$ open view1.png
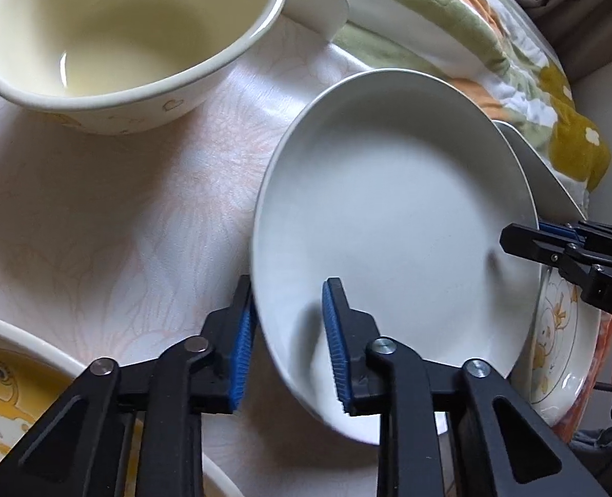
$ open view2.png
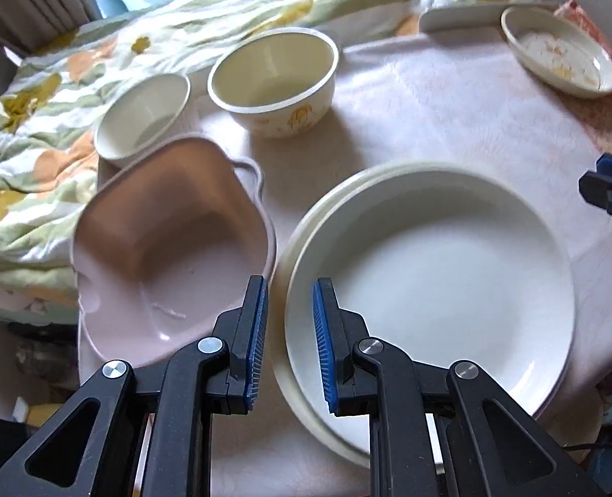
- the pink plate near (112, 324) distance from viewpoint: 21.2cm.
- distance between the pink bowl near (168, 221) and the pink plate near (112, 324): 10.9cm.
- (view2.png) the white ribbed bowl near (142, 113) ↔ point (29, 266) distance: 45.9cm.
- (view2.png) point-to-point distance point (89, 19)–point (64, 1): 17.9cm.
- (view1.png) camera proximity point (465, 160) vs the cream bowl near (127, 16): The cream bowl near (127, 16).
